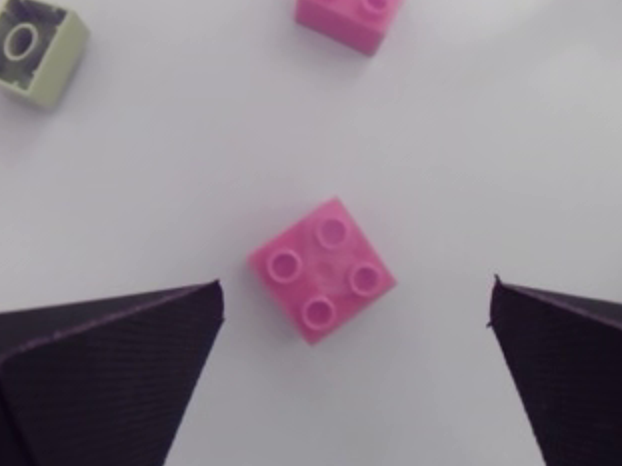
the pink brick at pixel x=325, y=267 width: 3 cm
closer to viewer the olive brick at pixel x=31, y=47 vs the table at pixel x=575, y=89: the olive brick
